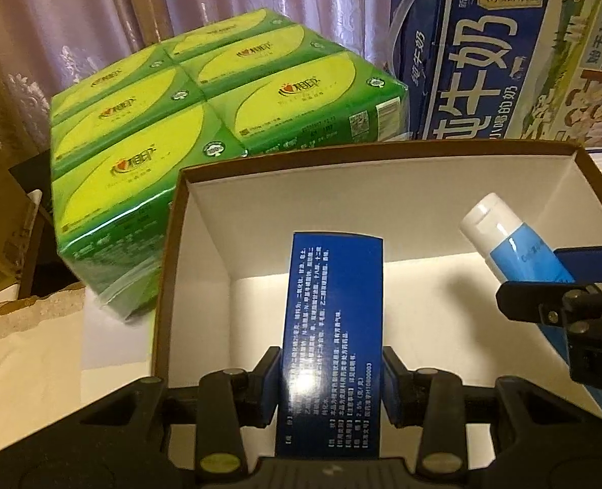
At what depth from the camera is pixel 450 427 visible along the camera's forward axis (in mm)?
69

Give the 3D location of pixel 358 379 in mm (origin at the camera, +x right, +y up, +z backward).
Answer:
(21, -50, -133)

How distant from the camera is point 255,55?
30.5cm

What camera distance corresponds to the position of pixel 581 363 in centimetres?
8.4

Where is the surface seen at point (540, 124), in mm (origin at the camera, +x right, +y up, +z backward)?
(230, 121, -304)

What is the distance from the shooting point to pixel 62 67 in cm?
100.9

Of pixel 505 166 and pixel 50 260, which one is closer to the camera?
pixel 505 166

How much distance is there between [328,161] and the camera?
200 mm

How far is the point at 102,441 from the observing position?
0.199ft

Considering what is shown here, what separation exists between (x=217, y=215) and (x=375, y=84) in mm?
153

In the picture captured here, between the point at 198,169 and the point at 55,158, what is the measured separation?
6.12 inches

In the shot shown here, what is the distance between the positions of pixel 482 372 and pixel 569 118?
27.2 cm

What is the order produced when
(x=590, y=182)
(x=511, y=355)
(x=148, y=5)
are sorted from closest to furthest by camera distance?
(x=590, y=182) → (x=511, y=355) → (x=148, y=5)

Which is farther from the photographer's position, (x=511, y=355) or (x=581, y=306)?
(x=511, y=355)

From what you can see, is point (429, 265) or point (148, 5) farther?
point (148, 5)

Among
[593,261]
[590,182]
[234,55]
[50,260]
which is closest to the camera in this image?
[593,261]

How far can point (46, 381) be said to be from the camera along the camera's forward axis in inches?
20.90

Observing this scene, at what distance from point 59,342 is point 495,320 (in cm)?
68.0

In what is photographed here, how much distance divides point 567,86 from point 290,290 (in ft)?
1.047

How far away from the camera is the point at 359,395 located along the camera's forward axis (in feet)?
0.426

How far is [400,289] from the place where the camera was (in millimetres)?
273

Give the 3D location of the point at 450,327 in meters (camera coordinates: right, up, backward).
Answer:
(0.107, -0.059, -0.252)

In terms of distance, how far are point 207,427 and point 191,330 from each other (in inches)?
4.49
